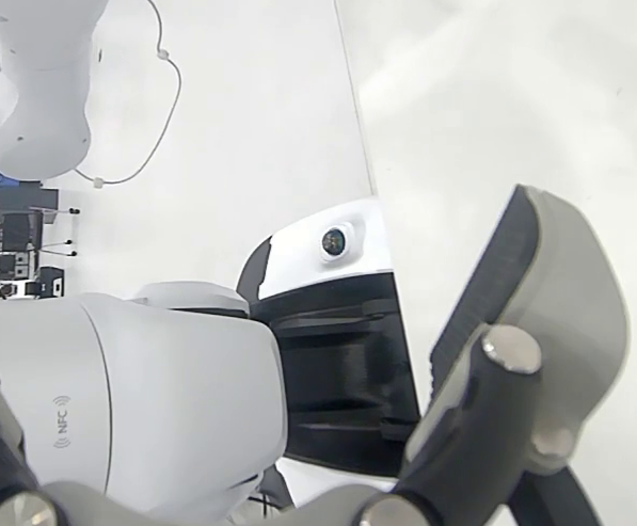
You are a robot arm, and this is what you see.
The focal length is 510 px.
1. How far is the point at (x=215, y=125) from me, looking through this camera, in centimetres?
208.7 cm or so.
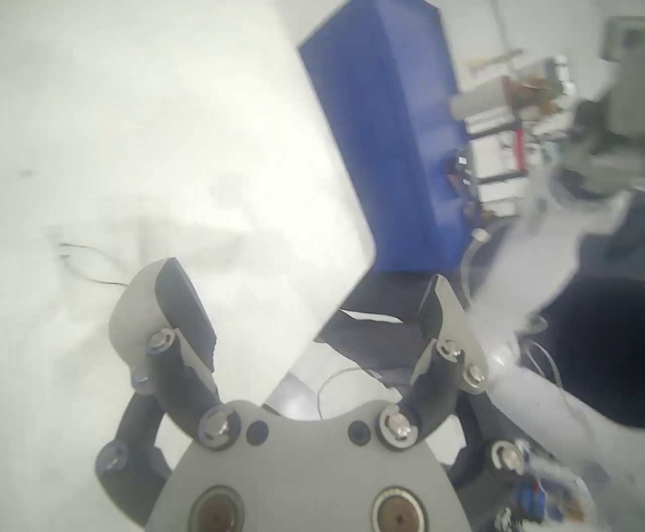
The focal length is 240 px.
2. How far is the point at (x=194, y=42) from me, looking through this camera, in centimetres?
32.1 cm or so.
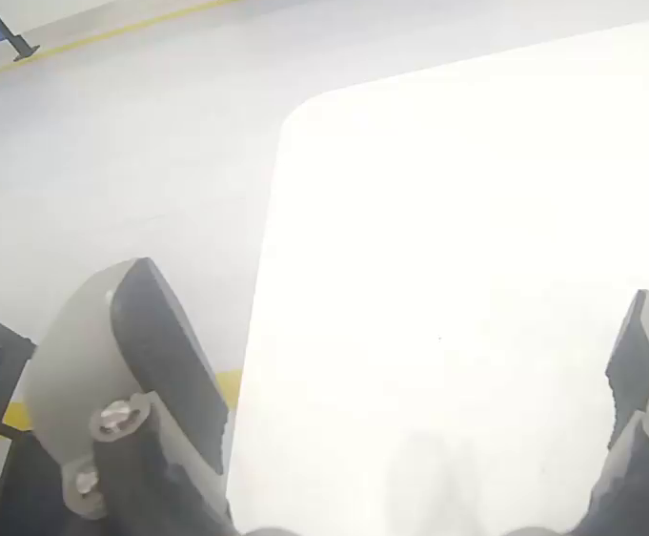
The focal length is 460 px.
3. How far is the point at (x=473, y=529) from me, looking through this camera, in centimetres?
20.3 cm or so.
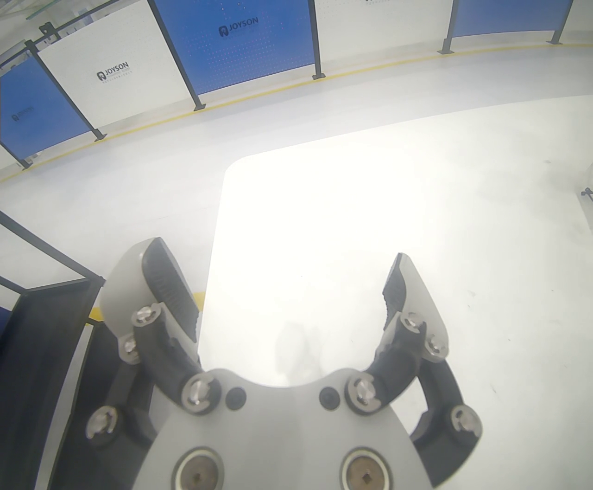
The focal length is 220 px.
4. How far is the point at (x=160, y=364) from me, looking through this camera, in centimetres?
6.8 cm or so.
